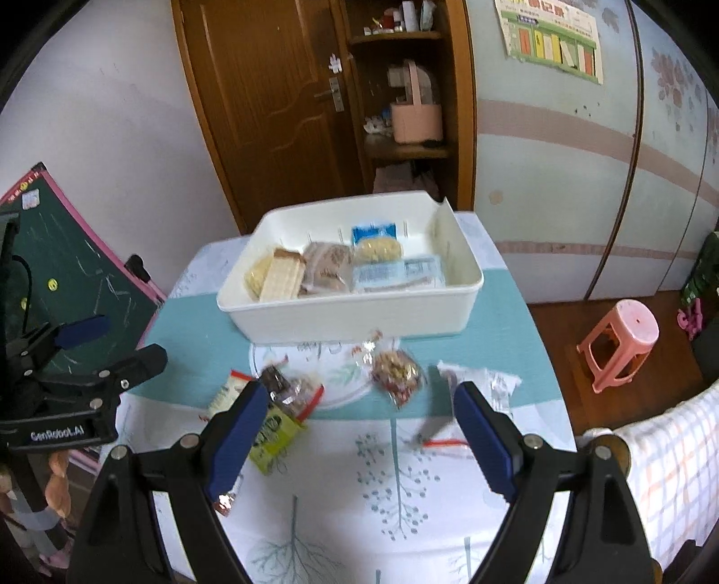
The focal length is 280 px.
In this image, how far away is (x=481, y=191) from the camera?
2.583ft

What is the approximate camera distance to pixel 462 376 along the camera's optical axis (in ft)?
0.76

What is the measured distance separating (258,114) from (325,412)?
1.50 metres

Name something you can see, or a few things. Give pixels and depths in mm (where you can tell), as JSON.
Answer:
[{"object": "pink stool", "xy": [620, 346]}, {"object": "green chalkboard", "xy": [77, 279]}, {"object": "silvery wrapper", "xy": [496, 389], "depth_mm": 214}, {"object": "green packet", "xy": [274, 434], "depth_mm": 253}, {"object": "nut pack", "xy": [398, 375], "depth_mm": 273}, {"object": "white bin", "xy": [351, 315], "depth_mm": 298}]

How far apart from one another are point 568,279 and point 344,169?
1.28 m

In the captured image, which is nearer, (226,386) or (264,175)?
(226,386)

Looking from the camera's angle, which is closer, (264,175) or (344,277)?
(344,277)

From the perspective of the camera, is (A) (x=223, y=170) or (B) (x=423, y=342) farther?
(A) (x=223, y=170)

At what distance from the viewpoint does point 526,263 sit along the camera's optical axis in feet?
3.22

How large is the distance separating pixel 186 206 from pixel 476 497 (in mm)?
1537

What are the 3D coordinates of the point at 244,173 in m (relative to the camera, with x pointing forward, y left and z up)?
(1.374, 0.679, 0.799)

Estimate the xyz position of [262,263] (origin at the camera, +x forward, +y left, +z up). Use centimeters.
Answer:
(38.7, 14.5, 6.9)

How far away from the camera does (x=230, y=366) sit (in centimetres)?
34.3

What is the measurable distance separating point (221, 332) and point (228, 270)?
171 mm

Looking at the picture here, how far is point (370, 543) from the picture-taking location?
0.18 meters

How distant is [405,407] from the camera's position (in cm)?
27.5

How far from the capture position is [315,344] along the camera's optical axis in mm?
349

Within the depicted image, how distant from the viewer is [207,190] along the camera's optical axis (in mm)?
1282
